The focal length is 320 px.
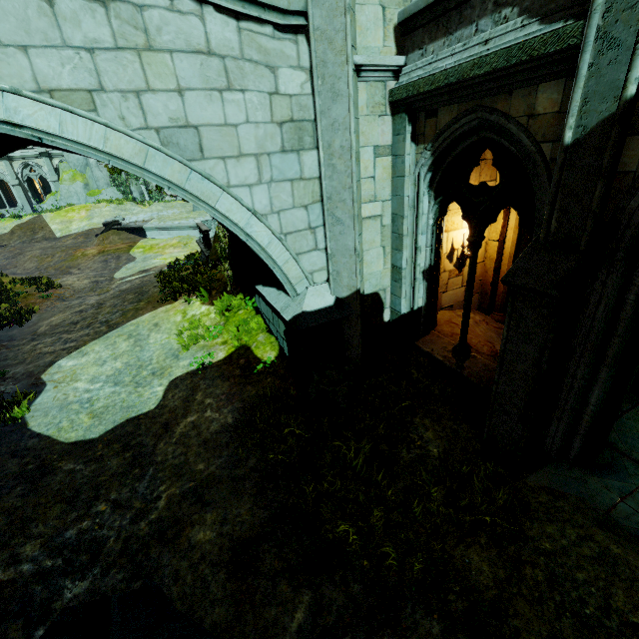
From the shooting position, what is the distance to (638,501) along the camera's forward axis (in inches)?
162

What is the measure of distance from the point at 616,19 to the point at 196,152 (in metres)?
4.77

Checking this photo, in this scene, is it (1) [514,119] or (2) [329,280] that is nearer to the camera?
(1) [514,119]

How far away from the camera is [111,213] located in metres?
29.4

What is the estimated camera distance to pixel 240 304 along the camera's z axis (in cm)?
909

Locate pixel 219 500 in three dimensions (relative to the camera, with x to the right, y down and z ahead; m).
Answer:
(-1.57, 2.83, 4.99)

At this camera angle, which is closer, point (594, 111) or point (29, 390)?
point (594, 111)

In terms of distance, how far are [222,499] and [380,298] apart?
4.76 metres

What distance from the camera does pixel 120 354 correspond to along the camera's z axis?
882 cm

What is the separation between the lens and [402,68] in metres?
5.16

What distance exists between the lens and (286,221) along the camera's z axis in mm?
5660

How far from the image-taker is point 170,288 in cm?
1195

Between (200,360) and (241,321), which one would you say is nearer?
(200,360)

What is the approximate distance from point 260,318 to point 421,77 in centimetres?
594

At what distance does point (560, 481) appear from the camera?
14.5ft

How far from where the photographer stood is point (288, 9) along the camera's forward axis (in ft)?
14.5

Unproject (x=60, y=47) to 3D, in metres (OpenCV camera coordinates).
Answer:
(-3.04, -3.19, 3.75)

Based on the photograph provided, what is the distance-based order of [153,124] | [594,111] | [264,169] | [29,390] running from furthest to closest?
1. [29,390]
2. [264,169]
3. [153,124]
4. [594,111]

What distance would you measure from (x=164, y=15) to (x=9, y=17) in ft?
5.30

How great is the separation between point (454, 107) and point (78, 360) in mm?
10399

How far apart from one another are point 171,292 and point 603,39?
11.4 meters

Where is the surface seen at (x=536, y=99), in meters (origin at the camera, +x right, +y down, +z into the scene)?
(2.47, -2.50, 3.63)

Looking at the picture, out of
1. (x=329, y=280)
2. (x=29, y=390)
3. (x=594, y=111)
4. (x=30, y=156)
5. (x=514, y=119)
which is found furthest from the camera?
(x=30, y=156)
